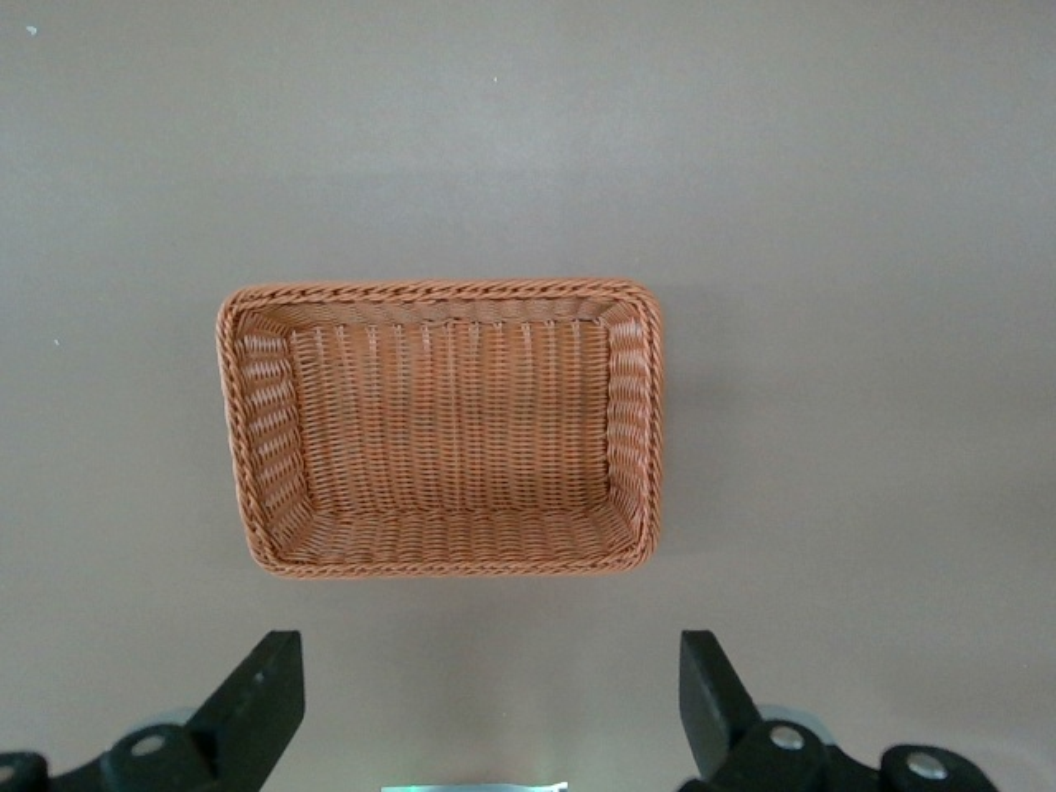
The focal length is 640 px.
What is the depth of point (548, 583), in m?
0.604
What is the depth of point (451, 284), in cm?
48.3
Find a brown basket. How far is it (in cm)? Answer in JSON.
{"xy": [438, 292], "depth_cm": 48.5}
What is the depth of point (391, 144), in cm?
51.4
